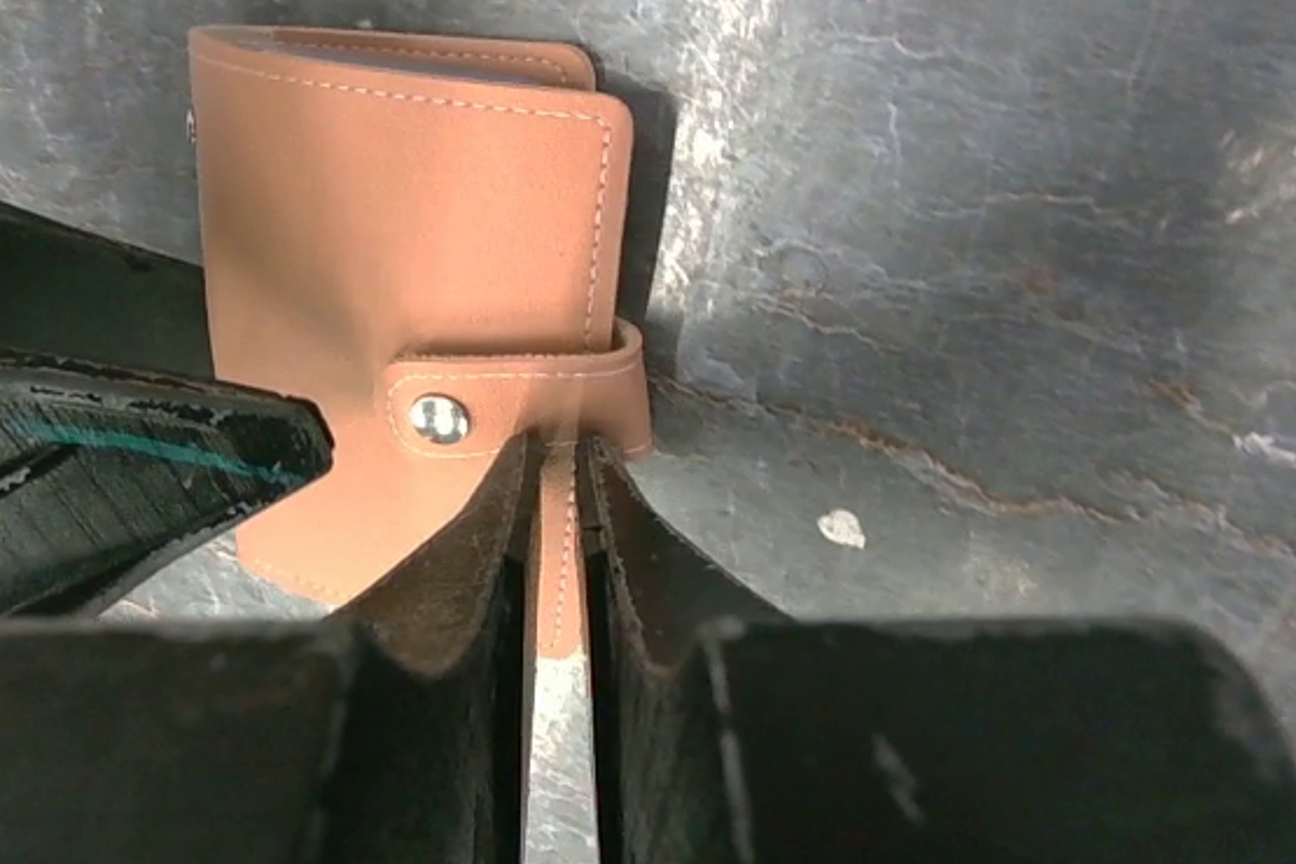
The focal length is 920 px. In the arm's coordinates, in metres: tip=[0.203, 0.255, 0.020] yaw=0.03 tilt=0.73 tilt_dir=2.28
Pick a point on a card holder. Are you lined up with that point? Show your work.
Card holder: at (414, 197)
Spot straight below the gripper: (586, 430)
Gap right in the picture ≈ -0.018 m
Gap up in the picture ≈ 0.042 m
Picture right, in the arm's axes = (cos(yaw), sin(yaw)) = (cos(0.03), sin(0.03)) = (1.000, 0.030)
Picture up, in the arm's axes = (-sin(yaw), cos(yaw)) = (-0.030, 1.000)
Move = gap right × picture right + gap up × picture up = -0.018 × (1.000, 0.030) + 0.042 × (-0.030, 1.000) = (-0.019, 0.041) m
New position = tip + move = (0.203, 0.255) + (-0.019, 0.041) = (0.184, 0.296) m
Distance to move = √((-0.019)² + 0.041²) = 0.045 m
Lined up (within 0.02 m)? 0.045 ≥ 0.02, so no
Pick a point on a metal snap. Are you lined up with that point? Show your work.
Metal snap: at (440, 419)
Spot straight below the gripper: (586, 430)
Gap right in the picture ≈ -0.016 m
Gap up in the picture ≈ 0.006 m
Picture right, in the arm's axes = (cos(yaw), sin(yaw)) = (cos(0.03), sin(0.03)) = (1.000, 0.030)
Picture up, in the arm's axes = (-sin(yaw), cos(yaw)) = (-0.030, 1.000)
Move = gap right × picture right + gap up × picture up = -0.016 × (1.000, 0.030) + 0.006 × (-0.030, 1.000) = (-0.016, 0.006) m
New position = tip + move = (0.203, 0.255) + (-0.016, 0.006) = (0.187, 0.261) m
Distance to move = √((-0.016)² + 0.006²) = 0.017 m
Lined up (within 0.02 m)? 0.017 < 0.02, so yes
